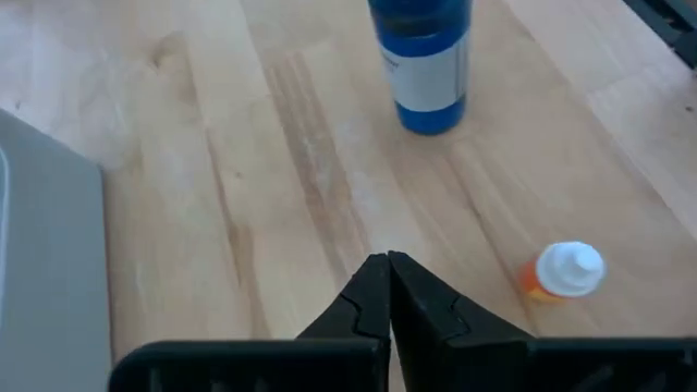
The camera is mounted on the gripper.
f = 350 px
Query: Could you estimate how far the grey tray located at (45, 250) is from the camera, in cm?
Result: 16.7 centimetres
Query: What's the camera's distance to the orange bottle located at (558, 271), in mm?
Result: 107 millimetres
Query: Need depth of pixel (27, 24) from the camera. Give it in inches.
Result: 12.4 inches
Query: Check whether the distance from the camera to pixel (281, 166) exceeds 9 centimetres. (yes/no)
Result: yes
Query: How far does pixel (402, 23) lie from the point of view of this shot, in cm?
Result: 11.2 centimetres
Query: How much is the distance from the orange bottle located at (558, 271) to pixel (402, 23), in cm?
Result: 9.1 centimetres
